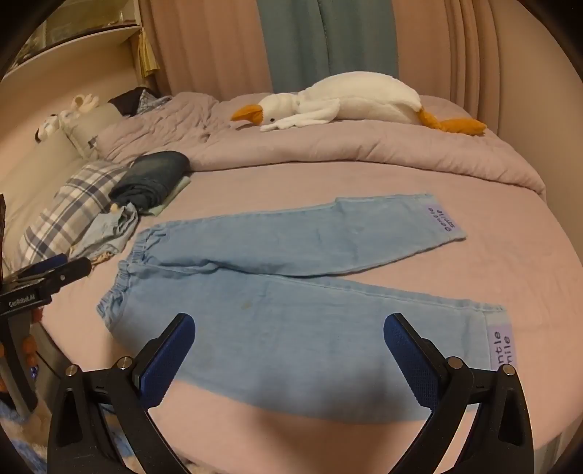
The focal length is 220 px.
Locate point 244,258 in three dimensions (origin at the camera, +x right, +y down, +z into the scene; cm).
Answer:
(-6.8, 1.3, 32.5)

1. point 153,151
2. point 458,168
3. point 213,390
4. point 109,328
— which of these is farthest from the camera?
point 153,151

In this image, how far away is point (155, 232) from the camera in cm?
43.3

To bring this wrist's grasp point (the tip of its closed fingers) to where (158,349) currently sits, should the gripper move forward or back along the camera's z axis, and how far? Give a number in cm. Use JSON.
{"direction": "back", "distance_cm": 5.7}

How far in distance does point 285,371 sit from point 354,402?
3.33 inches

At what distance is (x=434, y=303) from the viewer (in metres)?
0.244

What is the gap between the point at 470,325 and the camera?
0.206 m

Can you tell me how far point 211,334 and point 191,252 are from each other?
0.154 metres

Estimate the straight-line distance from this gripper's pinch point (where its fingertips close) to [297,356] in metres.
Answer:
0.136

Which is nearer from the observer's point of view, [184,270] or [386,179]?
[184,270]

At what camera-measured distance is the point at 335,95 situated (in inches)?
23.16

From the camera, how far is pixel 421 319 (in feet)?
0.769

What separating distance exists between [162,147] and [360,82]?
2.490ft

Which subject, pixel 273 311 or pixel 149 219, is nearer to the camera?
pixel 273 311

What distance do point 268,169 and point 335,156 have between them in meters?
0.184

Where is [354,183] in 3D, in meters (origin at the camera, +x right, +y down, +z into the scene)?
(0.141, -0.146, 0.469)

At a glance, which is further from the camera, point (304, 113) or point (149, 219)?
point (304, 113)

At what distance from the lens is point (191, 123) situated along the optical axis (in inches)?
36.34

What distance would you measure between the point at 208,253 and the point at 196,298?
7.5 cm

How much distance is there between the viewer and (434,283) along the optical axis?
267 millimetres

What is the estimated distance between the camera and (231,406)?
19.9cm

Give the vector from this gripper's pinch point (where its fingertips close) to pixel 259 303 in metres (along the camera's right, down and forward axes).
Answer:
(-0.043, 0.036, 0.165)

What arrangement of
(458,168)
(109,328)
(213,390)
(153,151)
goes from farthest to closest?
(153,151)
(458,168)
(109,328)
(213,390)

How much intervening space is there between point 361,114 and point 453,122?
33.3cm

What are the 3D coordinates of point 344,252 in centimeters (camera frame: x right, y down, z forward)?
(7.9, 0.4, 32.9)

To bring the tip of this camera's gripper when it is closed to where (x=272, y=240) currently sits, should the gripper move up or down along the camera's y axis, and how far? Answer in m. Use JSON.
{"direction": "up", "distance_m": 0.052}

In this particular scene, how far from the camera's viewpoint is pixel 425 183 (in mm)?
433
